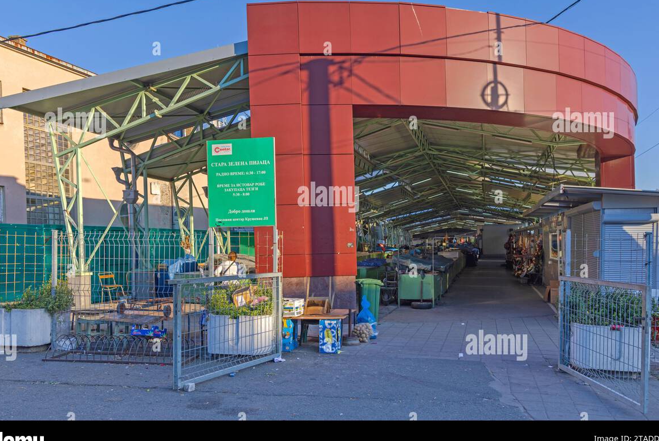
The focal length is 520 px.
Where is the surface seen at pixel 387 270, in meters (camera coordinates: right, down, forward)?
(1.94, 1.70, 17.52)

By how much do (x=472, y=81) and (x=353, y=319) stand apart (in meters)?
5.55

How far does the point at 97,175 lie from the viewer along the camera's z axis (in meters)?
20.9

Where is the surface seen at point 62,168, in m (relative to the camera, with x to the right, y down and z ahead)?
(-6.21, -1.20, 12.15)

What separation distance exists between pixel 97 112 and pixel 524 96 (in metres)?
10.6

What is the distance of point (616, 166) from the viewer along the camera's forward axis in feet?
47.2

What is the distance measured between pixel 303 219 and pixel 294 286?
1.37 m

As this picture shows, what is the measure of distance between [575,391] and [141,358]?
6119 millimetres

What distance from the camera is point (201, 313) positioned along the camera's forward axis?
835cm

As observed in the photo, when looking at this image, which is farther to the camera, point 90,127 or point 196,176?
point 196,176

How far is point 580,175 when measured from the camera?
67.1ft

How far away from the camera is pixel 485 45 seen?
36.3ft

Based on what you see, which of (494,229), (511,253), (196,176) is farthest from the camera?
(494,229)

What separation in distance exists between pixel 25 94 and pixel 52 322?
5.78 meters

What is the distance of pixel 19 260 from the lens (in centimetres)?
1344

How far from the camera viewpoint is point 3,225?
13004 mm

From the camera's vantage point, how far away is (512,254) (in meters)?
33.1

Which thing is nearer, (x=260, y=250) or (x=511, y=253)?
(x=260, y=250)

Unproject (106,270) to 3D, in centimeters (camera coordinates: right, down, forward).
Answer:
(-679, 152, 1587)

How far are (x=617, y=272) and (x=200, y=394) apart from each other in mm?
9019

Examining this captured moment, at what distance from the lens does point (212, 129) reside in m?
14.6

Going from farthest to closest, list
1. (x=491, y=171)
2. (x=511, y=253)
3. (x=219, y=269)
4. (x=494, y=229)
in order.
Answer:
1. (x=494, y=229)
2. (x=511, y=253)
3. (x=491, y=171)
4. (x=219, y=269)

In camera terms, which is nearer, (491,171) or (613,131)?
(613,131)
